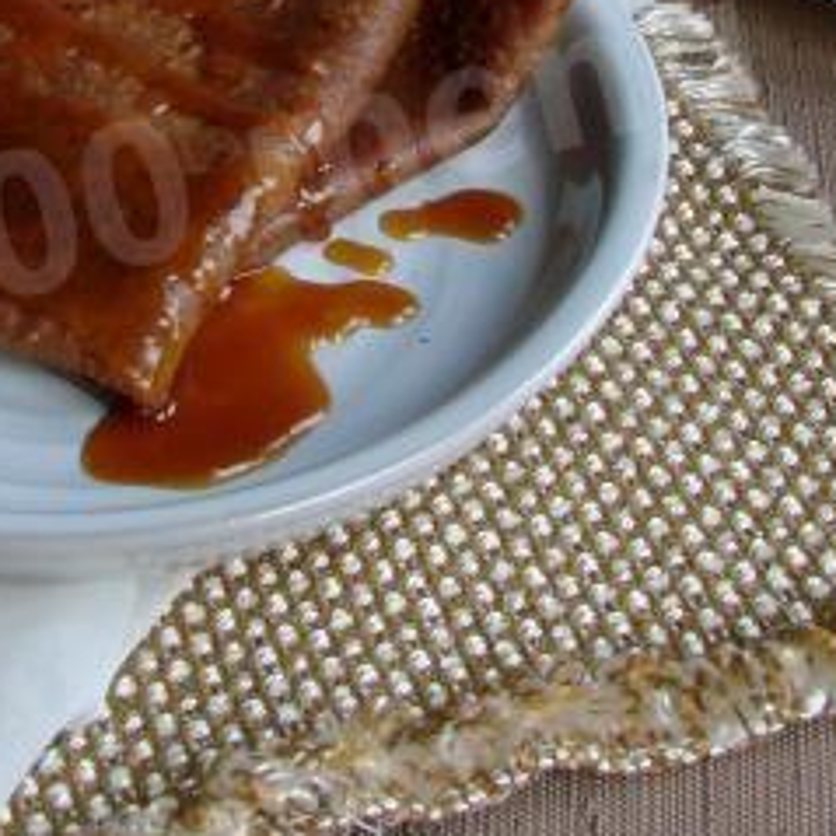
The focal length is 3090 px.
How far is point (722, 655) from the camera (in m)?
0.469
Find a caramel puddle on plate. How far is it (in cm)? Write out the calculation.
Position in the image: (243, 383)
Edge pixels: (99, 480), (376, 281)
Size in pixels = sqrt((376 - 99)^2 + (480 - 281)^2) = 341 px
Physical size: about 5.5 cm
Distance = focal length * physical size / size in pixels = 3090 * 5.5 / 341 = 49.8 cm
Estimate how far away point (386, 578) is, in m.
0.481
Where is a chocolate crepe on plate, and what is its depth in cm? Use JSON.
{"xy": [127, 78], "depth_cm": 52.5}
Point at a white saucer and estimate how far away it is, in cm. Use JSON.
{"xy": [8, 414], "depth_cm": 49.8}
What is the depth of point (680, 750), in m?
0.460
